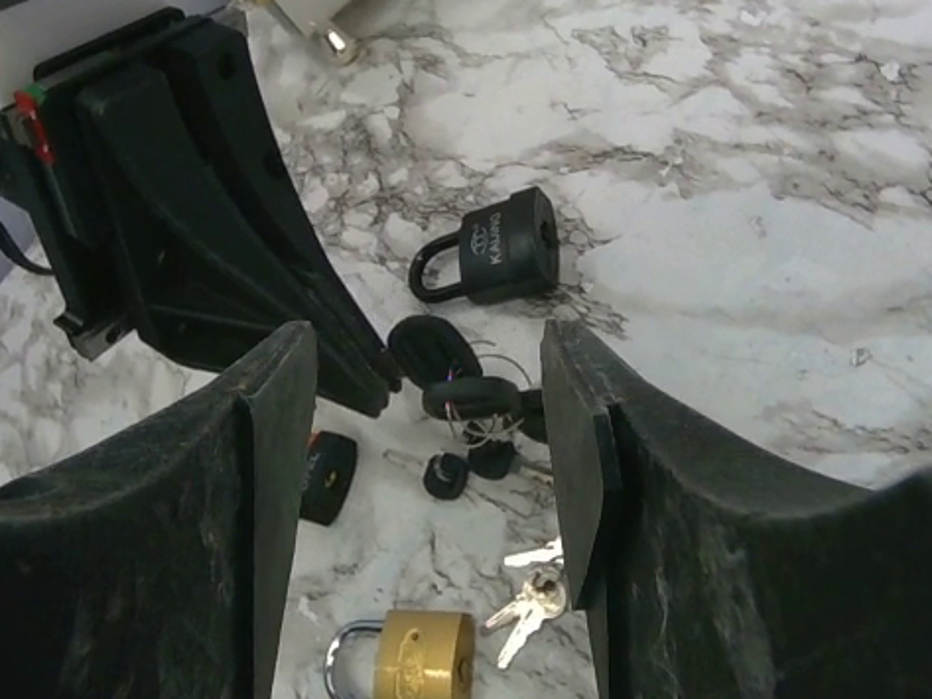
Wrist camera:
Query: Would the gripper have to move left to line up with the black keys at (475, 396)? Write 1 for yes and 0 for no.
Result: 0
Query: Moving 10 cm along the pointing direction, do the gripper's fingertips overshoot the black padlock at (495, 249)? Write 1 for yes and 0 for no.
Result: 0
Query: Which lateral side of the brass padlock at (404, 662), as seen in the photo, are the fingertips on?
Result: right
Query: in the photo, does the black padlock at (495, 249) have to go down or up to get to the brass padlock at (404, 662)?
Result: down
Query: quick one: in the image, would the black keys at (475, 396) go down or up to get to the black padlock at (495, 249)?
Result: up
